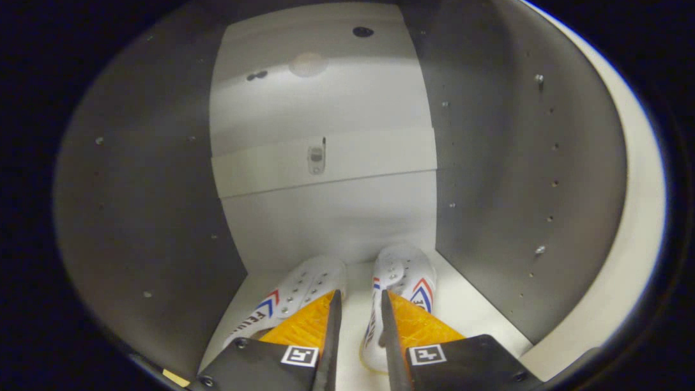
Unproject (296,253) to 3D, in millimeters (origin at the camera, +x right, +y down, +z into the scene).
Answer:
(-84, 106, 317)

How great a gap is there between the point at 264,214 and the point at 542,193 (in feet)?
1.091

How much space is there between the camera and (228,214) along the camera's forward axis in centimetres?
29.2

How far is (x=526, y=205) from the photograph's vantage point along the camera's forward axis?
12.5 cm

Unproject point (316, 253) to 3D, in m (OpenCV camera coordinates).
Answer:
(-0.051, 0.104, 0.319)

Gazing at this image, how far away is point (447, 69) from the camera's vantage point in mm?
198

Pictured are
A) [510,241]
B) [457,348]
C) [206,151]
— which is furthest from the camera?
[206,151]

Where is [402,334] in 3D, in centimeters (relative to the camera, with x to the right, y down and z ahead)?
(2.6, 7.9, 7.9)

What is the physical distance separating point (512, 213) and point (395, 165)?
182 millimetres

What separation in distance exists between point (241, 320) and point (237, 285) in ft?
0.285

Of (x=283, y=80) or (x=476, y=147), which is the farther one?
(x=283, y=80)

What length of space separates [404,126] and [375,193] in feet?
0.396

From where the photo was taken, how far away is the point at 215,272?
229 mm

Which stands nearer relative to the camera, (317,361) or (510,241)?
(317,361)

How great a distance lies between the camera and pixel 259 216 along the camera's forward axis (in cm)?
29.8

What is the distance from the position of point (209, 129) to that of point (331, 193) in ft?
0.752

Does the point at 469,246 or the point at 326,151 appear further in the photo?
the point at 326,151

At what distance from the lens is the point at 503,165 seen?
15.0 cm

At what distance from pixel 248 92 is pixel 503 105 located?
1.068ft

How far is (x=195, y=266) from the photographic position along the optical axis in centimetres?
19.0

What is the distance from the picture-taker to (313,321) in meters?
0.097

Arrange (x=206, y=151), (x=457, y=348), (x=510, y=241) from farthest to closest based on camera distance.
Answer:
(x=206, y=151)
(x=510, y=241)
(x=457, y=348)

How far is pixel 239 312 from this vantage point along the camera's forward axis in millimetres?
210
